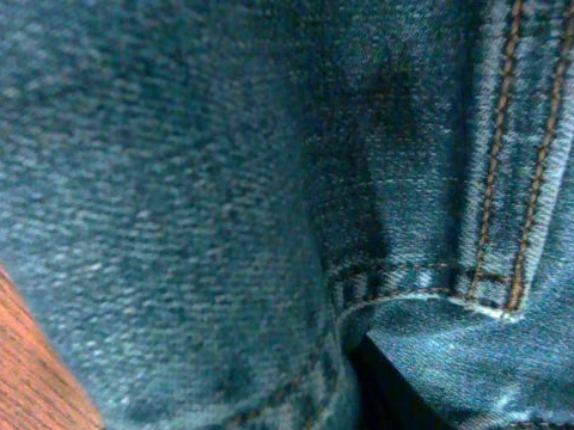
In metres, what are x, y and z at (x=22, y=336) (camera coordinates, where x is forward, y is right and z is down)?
(0.096, -0.067, 0.030)

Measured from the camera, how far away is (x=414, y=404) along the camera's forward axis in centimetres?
6.1

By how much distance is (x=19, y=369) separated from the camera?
0.10 m

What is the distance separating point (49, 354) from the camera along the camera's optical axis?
98 mm

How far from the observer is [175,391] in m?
0.06

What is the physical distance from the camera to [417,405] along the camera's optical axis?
0.198 ft

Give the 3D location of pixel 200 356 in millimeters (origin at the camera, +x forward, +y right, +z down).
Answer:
(60, -14, 22)

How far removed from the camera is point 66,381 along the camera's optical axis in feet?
0.33

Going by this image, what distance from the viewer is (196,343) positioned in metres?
0.06

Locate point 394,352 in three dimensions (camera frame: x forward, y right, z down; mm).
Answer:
(109, 30, 39)

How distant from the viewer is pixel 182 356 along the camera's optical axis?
60 millimetres

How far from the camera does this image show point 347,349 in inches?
3.28

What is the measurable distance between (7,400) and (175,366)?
2.81 inches
